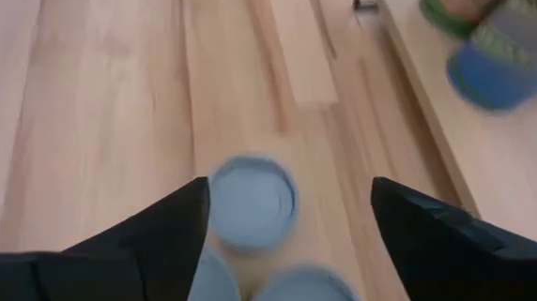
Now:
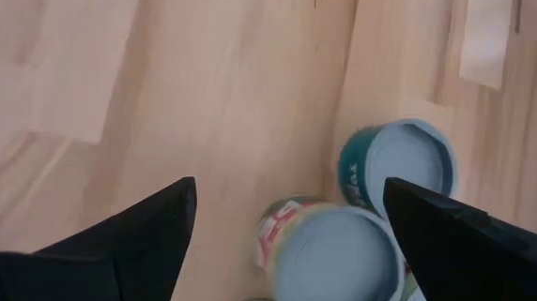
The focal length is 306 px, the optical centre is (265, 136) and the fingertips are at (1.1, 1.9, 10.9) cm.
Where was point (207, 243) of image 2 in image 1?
out of view
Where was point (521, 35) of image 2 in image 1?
[339, 57]
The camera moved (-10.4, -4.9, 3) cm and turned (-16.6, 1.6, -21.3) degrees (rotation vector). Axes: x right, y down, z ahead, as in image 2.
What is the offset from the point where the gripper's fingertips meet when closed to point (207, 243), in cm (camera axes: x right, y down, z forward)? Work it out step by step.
In image 1: out of view, so can't triangulate
Depth by eye ≈ 17.7 cm
Right of the camera = (x - centre x) × depth / focal length = (207 - 265) × 17.7 / 306 = -3.4 cm
Down from the camera = (y - centre y) × depth / focal length = (243 - 136) × 17.7 / 306 = 6.2 cm
From the fingertips = (right, down, depth) - fingertips = (-3.4, 6.2, 17.7) - (1.1, 1.9, 10.9) = (-4.5, 4.3, 6.8) cm
Between the fingers? no
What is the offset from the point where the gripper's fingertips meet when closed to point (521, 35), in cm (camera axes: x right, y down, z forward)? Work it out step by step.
In image 1: (339, 57)
Lens distortion: small
With the camera's turn undone = (339, 57) rotated by (16.6, -1.6, 21.3) degrees = (381, -9)
Parallax in x = 381 - 521 = -140 px
Pixels from centre = 381 - 265 = 116 px
Depth = (focal length × move right - pixels from centre × move ahead) / parallax = (306 × (-10.4) - 116 × 3) / (-140) = (-3182.4 - 348) / (-140) = -3530.4 / (-140) = 25.2 cm
Right of the camera ≈ 21.4 cm
Down from the camera ≈ -8.5 cm
From the fingertips = (right, down, depth) - fingertips = (21.4, -8.5, 25.2) - (1.1, 1.9, 10.9) = (20.3, -10.4, 14.3) cm
Between the fingers? no
